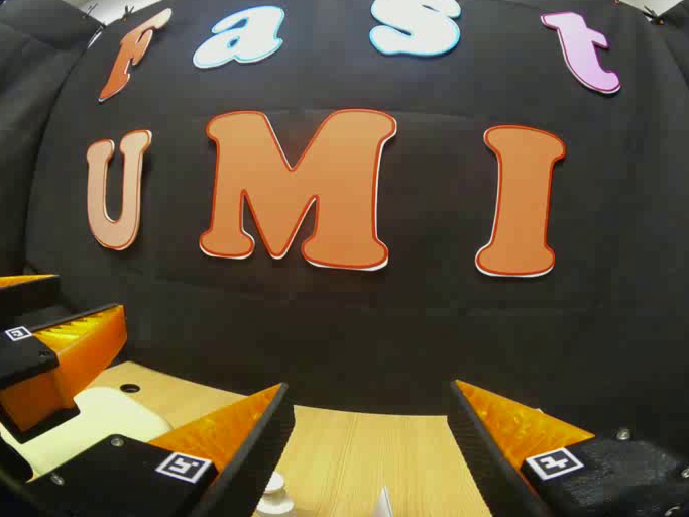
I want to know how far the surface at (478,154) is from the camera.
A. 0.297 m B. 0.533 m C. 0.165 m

B. 0.533 m

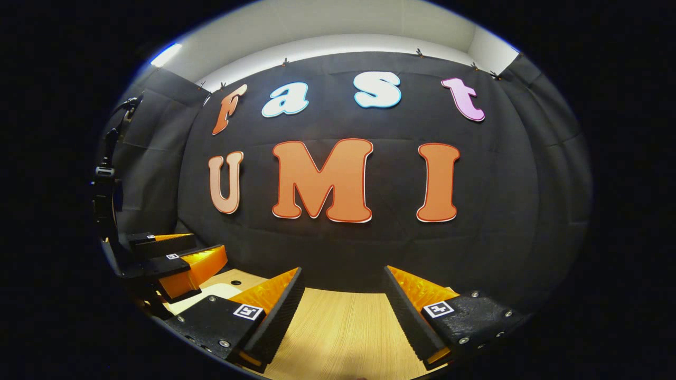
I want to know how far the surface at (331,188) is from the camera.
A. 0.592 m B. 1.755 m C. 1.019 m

A. 0.592 m

